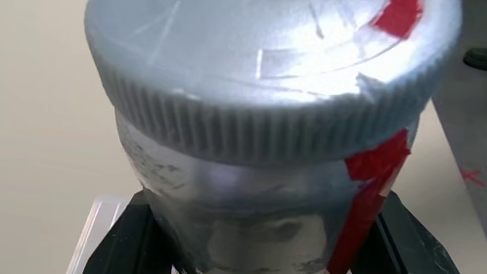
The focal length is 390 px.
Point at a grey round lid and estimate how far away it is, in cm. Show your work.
Pixel: (242, 50)
Edges: (91, 50), (449, 50)
Apparent span = 449 − 91 = 358 px
True span ≈ 5.2 cm
Distance from the camera = focal length × true span / apparent span = 390 × 5.2 / 358 = 5.7 cm
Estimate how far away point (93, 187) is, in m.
0.289
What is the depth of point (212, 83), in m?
0.052
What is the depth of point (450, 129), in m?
1.239
